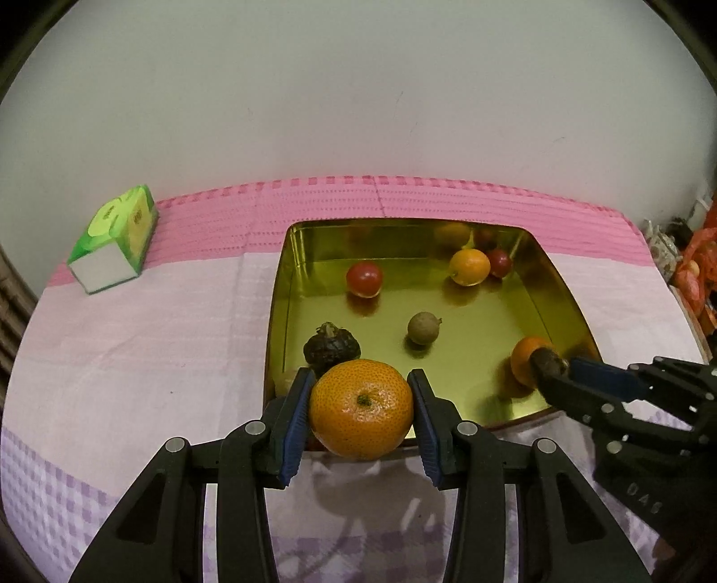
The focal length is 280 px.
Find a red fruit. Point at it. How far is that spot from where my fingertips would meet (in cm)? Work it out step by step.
Where the fingertips would meet: pixel (360, 375), depth ~ 13.1 cm
Red fruit: pixel (364, 276), depth ~ 21.9 cm
Forward = object depth - fingertip depth = 21.9 - 13.1 = 8.8 cm
Right of the fingertips ~ 0.3 cm
Down from the fingertips ~ -5.6 cm
Distance = sqrt(forward**2 + right**2 + down**2) = sqrt(8.8**2 + 0.3**2 + (-5.6)**2) = 10.4 cm
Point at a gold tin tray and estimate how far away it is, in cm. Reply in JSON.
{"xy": [466, 367], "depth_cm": 19.9}
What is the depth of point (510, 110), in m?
0.290
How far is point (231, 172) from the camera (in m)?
0.338
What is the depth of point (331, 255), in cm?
25.3
